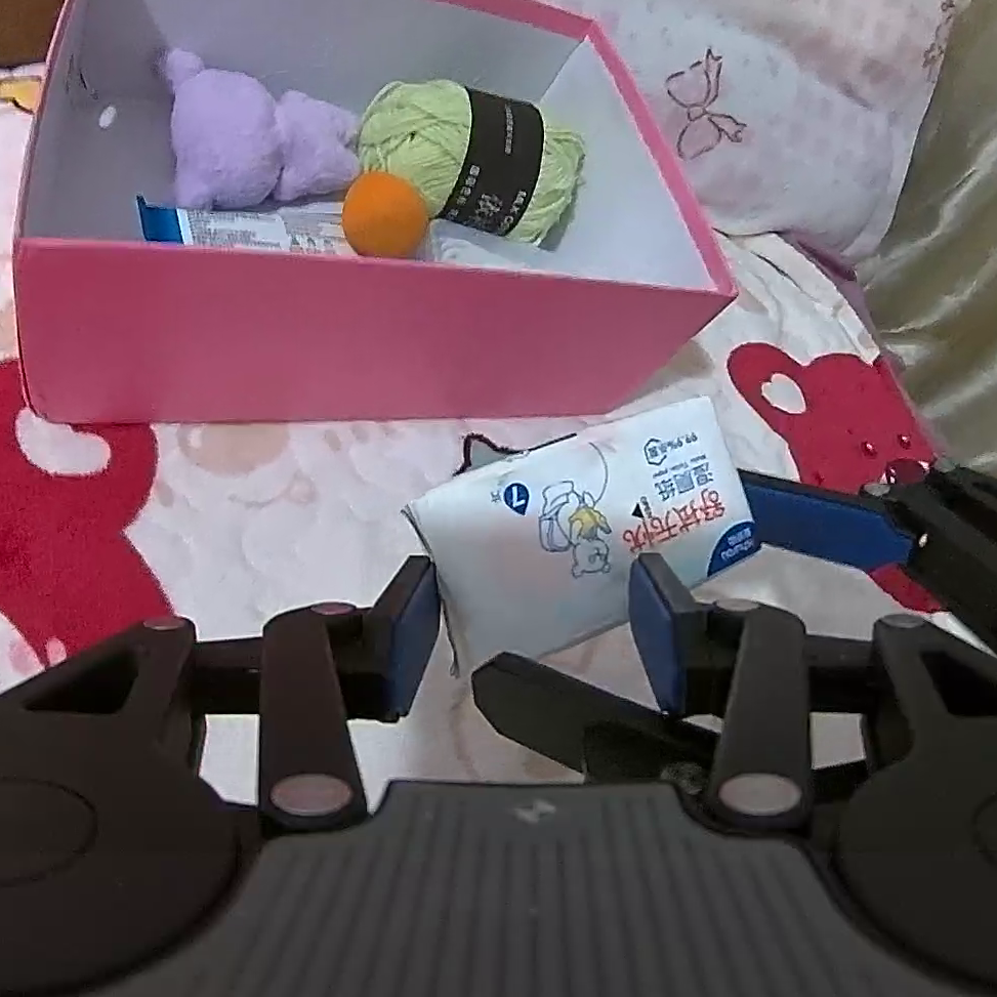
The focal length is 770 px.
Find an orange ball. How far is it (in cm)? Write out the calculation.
Location: (381, 217)
Edge pixels: (341, 212), (427, 216)
Size in pixels = sqrt((427 - 341)**2 + (216 - 212)**2) = 86 px
Real size ~ 4.0 cm
Depth = focal length * real size / size in pixels = 770 * 4.0 / 86 = 35.8 cm
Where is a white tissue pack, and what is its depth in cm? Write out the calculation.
Location: (535, 541)
Edge pixels: (553, 441), (618, 624)
Size in pixels = sqrt((618 - 553)**2 + (624 - 441)**2) = 194 px
Real size ~ 4.2 cm
Depth = focal length * real size / size in pixels = 770 * 4.2 / 194 = 16.7 cm
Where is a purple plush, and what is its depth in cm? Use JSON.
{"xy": [245, 148], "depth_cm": 33.2}
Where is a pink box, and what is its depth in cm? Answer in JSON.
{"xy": [131, 328], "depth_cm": 22.6}
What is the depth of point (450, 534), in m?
0.151
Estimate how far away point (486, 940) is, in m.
0.045
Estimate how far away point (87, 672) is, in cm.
7.7
